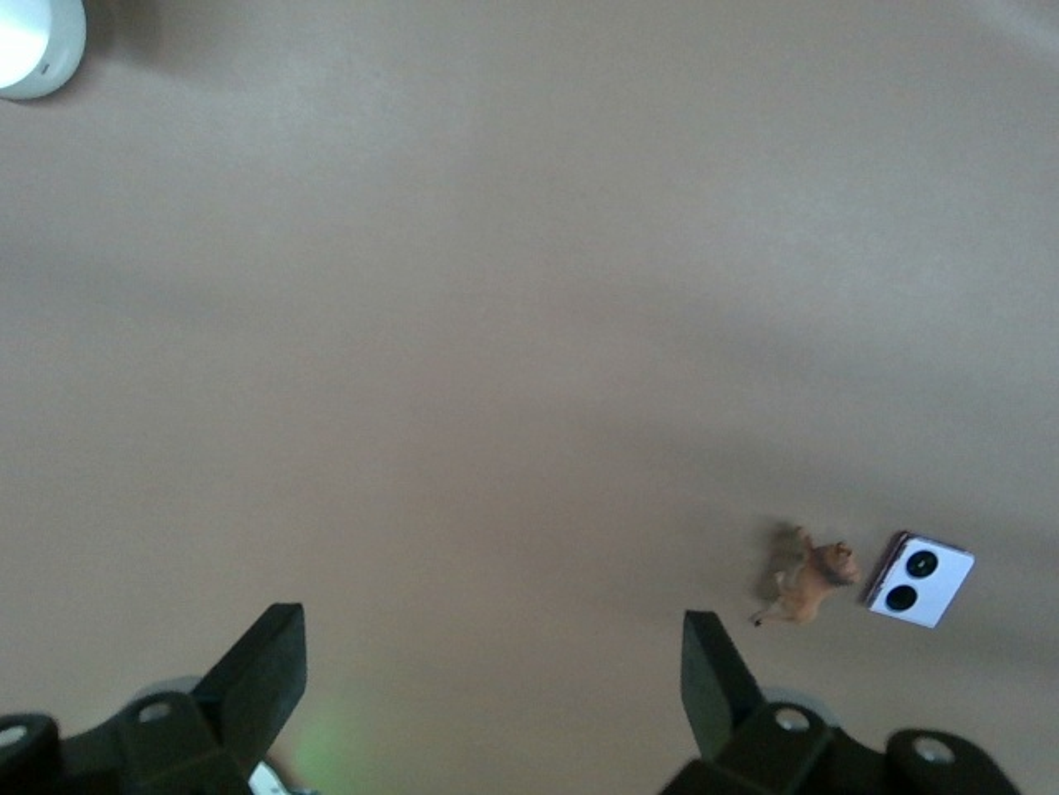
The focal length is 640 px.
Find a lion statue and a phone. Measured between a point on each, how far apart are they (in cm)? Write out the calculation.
Lion statue: at (806, 577), depth ≈ 57.8 cm
Phone: at (914, 582), depth ≈ 61.6 cm
Difference across the image ≈ 12.2 cm
Depth difference = 61.6 - 57.8 = 3.8 cm
Distance = √(difference across the image² + depth difference²) = √(12.2² + 3.8²) = 12.8 cm
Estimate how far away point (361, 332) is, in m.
0.54
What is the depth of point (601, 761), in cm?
69.1
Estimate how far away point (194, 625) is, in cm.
61.9
